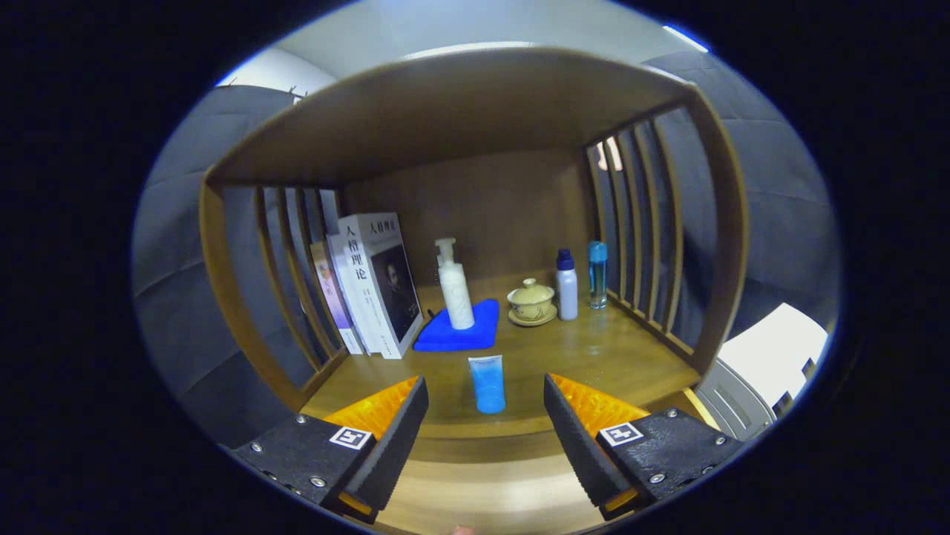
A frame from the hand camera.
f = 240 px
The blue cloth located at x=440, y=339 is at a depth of 38.0 centimetres.
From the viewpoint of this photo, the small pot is 38.8 centimetres away.
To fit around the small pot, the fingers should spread 7.3 centimetres.
